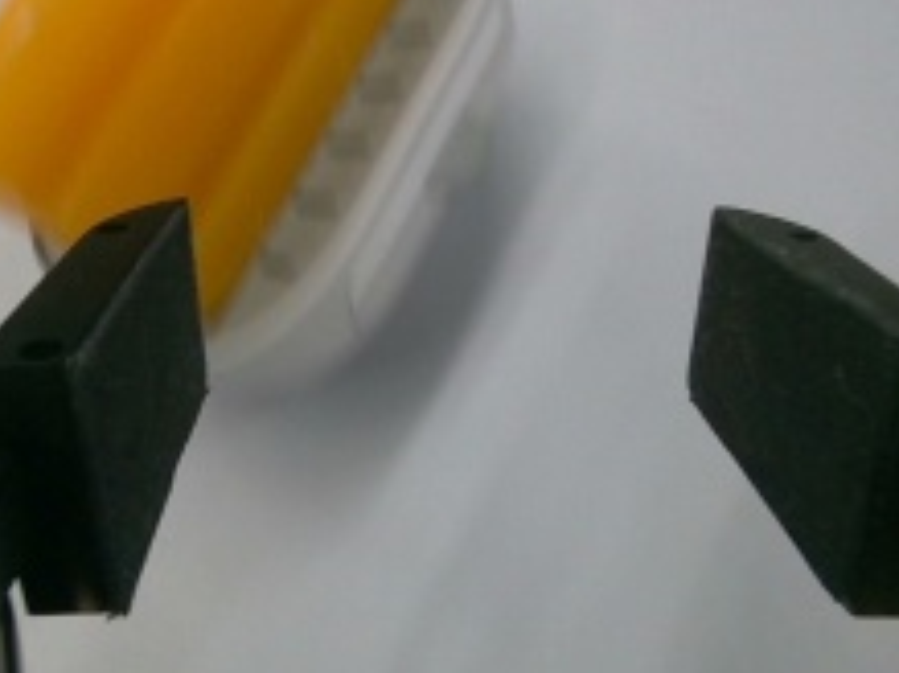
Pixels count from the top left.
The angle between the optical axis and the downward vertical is 18 deg.
